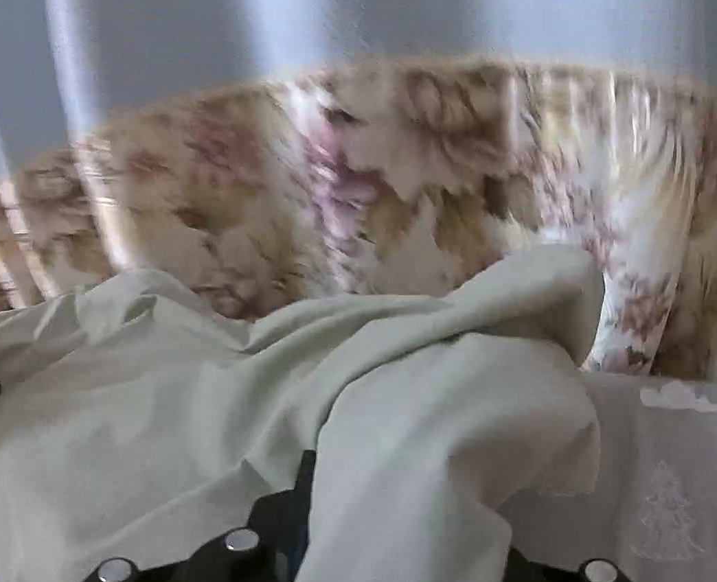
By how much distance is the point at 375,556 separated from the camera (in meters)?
0.06

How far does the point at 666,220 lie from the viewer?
0.25m

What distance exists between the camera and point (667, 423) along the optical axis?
0.822 feet

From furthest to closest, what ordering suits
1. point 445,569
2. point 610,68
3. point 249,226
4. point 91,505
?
1. point 249,226
2. point 610,68
3. point 91,505
4. point 445,569

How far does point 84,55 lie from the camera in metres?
0.32

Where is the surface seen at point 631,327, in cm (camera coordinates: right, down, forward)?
(23.2, 2.3, 30.5)

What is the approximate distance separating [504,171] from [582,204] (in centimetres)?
8.3

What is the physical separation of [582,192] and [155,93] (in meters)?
0.40

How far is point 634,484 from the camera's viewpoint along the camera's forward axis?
0.21 metres

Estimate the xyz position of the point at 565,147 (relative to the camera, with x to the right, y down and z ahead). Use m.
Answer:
(0.167, -0.123, 0.303)

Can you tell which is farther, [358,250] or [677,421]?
[358,250]

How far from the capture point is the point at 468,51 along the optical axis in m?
0.31

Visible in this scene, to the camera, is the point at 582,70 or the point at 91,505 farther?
the point at 582,70

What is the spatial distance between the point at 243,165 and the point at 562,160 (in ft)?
1.05

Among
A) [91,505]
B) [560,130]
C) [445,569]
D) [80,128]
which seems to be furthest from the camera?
[80,128]

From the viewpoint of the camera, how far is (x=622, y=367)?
322 mm

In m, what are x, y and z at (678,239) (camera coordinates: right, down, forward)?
(0.246, -0.050, 0.258)

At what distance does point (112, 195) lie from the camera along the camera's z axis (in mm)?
381

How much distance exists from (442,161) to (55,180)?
0.50 metres

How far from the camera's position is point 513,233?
389mm

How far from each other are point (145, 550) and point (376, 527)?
117 millimetres

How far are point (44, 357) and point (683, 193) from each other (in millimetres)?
471

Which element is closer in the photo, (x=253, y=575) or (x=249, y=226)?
(x=253, y=575)
